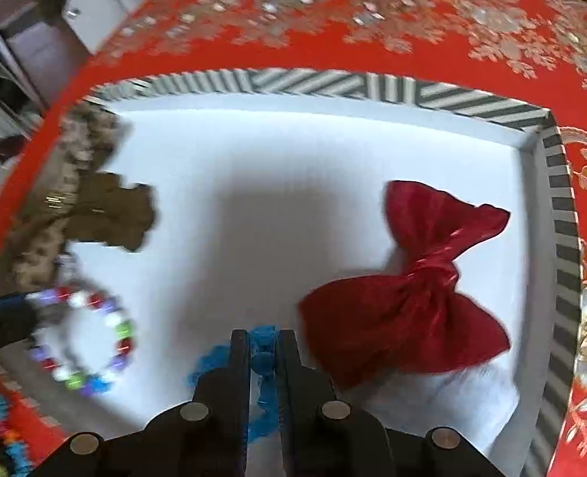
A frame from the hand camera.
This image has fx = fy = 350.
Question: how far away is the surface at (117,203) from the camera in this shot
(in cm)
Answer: The depth is 20.2 centimeters.

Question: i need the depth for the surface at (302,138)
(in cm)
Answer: Close to 21.1 centimeters.

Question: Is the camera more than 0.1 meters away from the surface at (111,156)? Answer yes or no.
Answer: yes

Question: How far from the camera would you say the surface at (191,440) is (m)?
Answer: 0.068 meters or so.

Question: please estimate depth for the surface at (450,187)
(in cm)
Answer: 17.8 centimeters or so.

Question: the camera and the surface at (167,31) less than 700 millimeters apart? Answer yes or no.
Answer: yes

